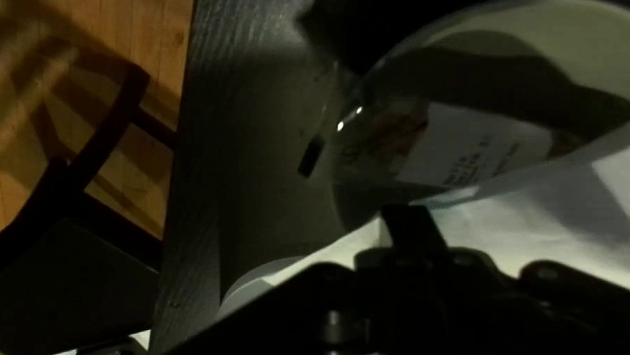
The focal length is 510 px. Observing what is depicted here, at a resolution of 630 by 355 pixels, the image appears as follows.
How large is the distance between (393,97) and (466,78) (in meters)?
0.03

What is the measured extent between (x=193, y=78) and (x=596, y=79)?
19.8 cm

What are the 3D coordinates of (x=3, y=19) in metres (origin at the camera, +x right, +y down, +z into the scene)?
(-0.666, -0.338, 1.092)

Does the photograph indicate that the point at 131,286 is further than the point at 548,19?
Yes

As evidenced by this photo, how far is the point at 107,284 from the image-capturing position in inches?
33.48

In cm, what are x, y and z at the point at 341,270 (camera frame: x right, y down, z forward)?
(0.6, 2.2, 12.0)

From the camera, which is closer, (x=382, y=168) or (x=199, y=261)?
(x=382, y=168)

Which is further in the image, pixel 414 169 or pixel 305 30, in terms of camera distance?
pixel 305 30

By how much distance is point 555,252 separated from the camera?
179mm

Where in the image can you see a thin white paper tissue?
(551, 221)

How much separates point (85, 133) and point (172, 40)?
0.35 metres

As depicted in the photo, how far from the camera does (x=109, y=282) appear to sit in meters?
0.85

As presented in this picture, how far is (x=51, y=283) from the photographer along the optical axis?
862 mm

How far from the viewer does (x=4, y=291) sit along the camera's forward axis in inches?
34.87

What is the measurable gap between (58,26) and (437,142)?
3.614 ft

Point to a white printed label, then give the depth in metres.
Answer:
(480,143), 0.211 metres

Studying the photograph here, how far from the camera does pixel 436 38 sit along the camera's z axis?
0.20 metres

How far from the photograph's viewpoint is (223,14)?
26.0 cm

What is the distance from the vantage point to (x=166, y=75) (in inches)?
44.35
